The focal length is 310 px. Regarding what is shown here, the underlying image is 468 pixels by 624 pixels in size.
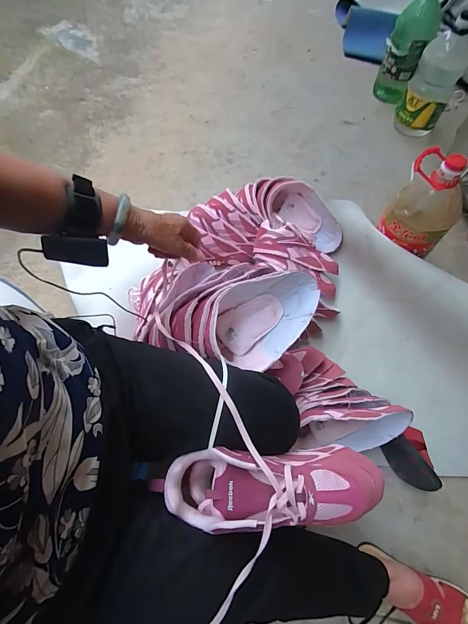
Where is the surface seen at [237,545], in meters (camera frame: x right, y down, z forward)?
(0.004, 0.279, 0.338)

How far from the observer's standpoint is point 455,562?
611 millimetres

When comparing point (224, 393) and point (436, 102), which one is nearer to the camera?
point (224, 393)

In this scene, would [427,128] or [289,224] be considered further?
[427,128]

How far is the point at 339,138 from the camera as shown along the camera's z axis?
4.530ft

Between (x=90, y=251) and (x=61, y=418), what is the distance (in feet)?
0.65

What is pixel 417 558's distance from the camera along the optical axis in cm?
61.2

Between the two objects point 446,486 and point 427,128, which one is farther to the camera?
point 427,128

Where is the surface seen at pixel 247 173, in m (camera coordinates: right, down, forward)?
(0.051, -0.519, 1.246)

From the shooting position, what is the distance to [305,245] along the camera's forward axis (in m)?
0.86

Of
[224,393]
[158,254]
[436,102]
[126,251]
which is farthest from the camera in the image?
[436,102]

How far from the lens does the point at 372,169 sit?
48.04 inches

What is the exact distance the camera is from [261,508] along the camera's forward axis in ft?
1.14

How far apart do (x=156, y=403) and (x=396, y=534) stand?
65.2 cm

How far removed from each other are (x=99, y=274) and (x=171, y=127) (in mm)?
695

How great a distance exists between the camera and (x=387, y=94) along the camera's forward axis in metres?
1.40

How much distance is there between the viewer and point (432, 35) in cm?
119.9

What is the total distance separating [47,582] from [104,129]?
4.918ft

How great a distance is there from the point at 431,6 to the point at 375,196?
0.71m

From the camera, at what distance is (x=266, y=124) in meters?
1.38

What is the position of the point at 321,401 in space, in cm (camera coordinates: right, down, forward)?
(18.5, 19.6, 63.4)

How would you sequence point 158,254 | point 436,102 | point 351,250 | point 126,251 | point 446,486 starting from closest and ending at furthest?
point 158,254, point 446,486, point 351,250, point 126,251, point 436,102

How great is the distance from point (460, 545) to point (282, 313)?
0.65 metres
